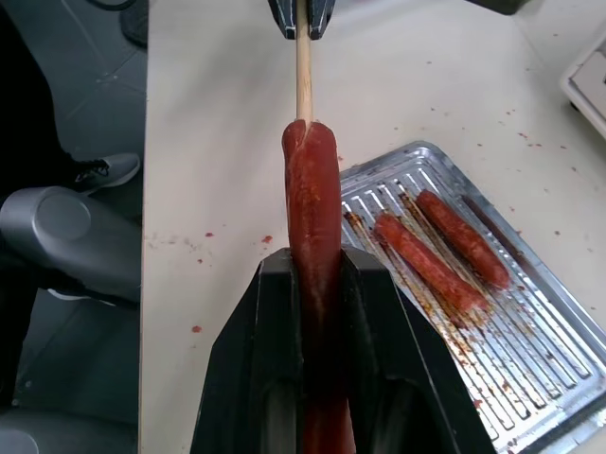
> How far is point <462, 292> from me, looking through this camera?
24.1 centimeters
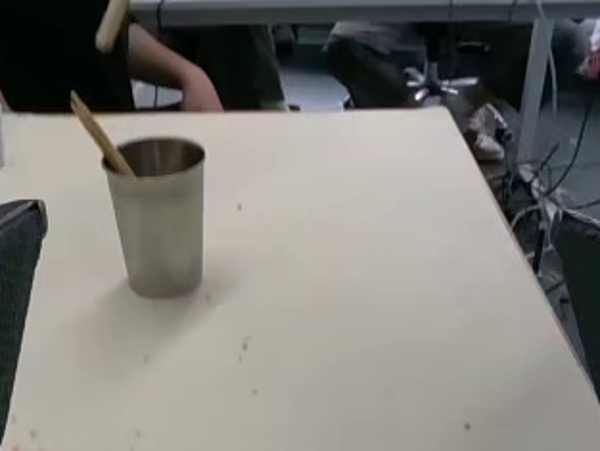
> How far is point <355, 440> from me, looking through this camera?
37.3 centimeters
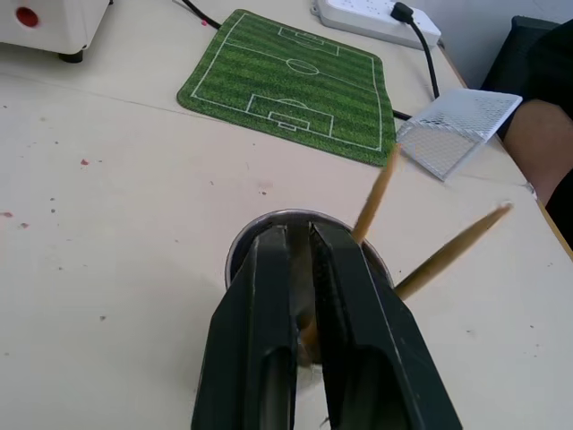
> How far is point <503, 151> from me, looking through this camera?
43.1 centimeters
